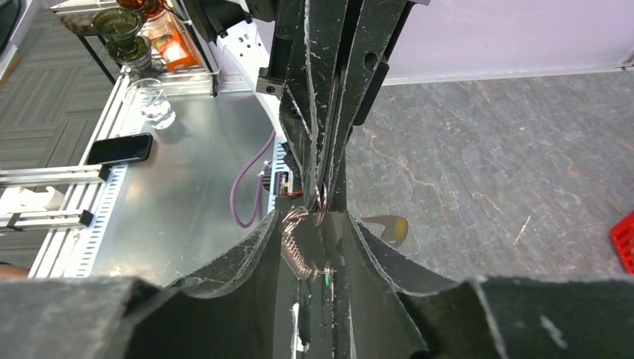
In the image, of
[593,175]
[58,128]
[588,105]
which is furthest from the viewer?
[58,128]

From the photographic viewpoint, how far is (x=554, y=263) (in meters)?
0.537

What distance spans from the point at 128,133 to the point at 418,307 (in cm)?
88.3

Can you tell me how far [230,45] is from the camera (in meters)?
0.496

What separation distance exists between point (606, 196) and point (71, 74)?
286.7cm

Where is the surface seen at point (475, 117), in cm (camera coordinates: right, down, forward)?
(35.1, -13.8, 70.3)

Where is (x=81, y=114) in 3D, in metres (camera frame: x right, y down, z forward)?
(-1.471, -0.410, 2.001)

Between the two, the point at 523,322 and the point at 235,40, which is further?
the point at 235,40

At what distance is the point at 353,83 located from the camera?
165 mm

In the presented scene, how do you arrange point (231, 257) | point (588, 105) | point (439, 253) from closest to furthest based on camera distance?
point (231, 257)
point (439, 253)
point (588, 105)

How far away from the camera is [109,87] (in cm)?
210.1

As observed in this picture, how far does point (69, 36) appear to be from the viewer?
244.7cm

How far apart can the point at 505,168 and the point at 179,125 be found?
0.729m

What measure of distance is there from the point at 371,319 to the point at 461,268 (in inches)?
21.09

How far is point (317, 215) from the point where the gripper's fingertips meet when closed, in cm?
2.2

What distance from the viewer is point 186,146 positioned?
0.743 m

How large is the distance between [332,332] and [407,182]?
31.3cm

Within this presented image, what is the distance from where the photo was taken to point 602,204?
0.578m

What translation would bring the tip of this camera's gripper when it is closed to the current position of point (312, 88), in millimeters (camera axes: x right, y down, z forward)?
(1, -64, 14)

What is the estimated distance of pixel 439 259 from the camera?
1.839 ft

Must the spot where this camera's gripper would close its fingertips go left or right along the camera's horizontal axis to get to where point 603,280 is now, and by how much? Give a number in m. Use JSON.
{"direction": "right", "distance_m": 0.032}

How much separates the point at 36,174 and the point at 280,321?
2.136 ft

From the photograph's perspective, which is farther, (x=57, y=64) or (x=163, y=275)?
(x=57, y=64)

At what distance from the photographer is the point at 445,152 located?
0.665 m

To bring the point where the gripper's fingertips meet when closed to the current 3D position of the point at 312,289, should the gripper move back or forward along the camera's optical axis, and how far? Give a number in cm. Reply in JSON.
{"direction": "forward", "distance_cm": 40.5}

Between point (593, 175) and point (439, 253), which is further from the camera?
point (593, 175)

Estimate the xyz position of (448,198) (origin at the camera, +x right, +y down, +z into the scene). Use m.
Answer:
(0.253, 0.035, 0.615)
